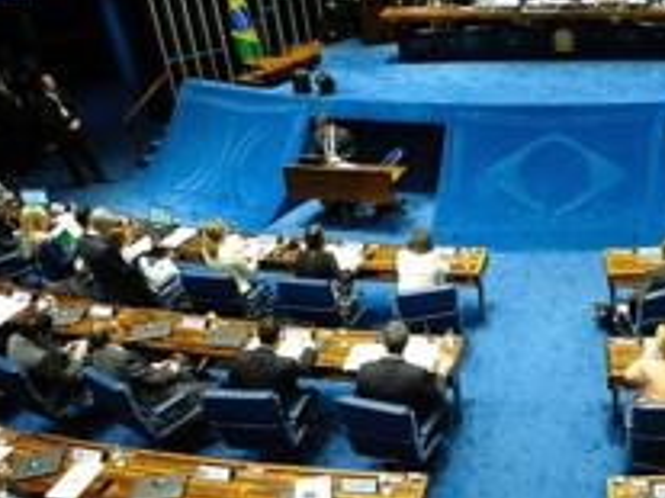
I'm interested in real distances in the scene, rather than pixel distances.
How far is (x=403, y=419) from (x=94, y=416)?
11.0 ft

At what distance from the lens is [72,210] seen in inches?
405

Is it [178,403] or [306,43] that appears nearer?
[178,403]

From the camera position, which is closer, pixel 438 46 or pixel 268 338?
pixel 268 338

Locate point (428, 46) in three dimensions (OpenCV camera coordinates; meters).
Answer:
(1.79, -3.60, 13.79)

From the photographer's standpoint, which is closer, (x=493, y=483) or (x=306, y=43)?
(x=493, y=483)

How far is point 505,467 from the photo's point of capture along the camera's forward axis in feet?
20.2

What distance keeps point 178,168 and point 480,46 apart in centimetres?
539

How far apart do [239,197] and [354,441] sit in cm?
603

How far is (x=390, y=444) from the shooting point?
582 centimetres

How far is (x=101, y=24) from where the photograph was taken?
57.9 ft

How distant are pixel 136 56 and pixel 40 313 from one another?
909 centimetres

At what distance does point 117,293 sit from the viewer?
28.0 ft

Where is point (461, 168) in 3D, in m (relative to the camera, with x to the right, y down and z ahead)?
(1.75, -1.07, 10.17)

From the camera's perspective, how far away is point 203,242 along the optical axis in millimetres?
8770

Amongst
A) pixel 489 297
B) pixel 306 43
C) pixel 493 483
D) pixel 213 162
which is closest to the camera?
pixel 493 483

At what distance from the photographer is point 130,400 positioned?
657cm

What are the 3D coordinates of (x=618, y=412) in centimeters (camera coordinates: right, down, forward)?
(250, 146, 631)

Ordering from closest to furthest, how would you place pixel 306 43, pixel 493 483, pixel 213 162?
1. pixel 493 483
2. pixel 213 162
3. pixel 306 43

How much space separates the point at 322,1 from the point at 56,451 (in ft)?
38.6

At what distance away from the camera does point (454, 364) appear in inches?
255

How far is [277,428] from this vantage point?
6.20 m

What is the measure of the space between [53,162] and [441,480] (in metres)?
10.1
